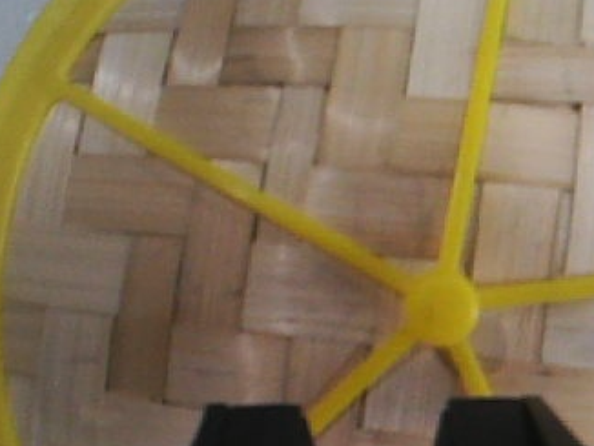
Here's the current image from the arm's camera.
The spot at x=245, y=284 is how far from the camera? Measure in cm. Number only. 18.2
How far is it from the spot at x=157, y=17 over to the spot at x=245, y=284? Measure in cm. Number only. 6.3
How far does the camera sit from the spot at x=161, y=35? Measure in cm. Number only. 19.8
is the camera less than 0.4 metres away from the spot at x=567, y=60 yep
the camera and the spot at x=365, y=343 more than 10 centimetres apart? yep
